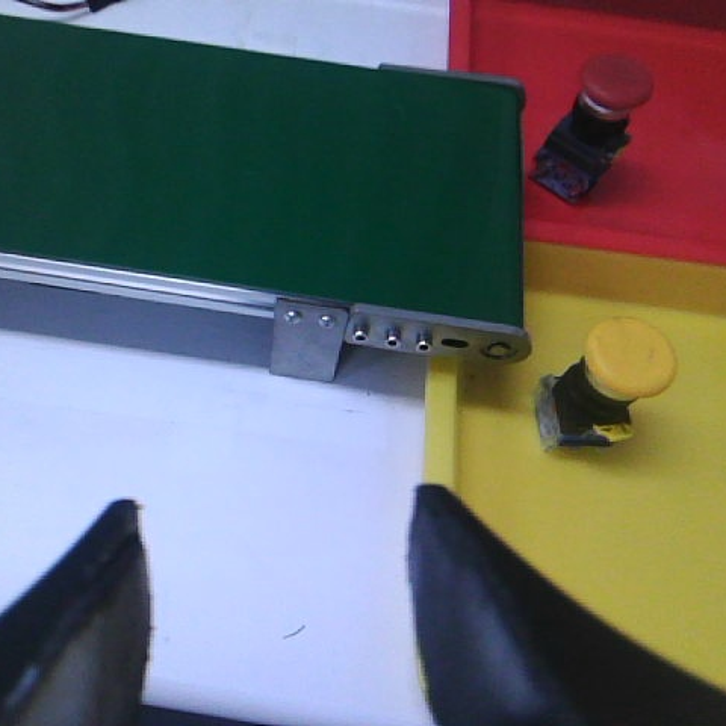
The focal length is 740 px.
Q1. A crop window starts centred on the image; to bring it closer to the red tray located at (678, 197), should it slide right or left?
A1. right

Q2. Moving sideways at a steady speed, the red tray located at (678, 197) would exit the picture quickest by heading which way, right or left?
A2. right

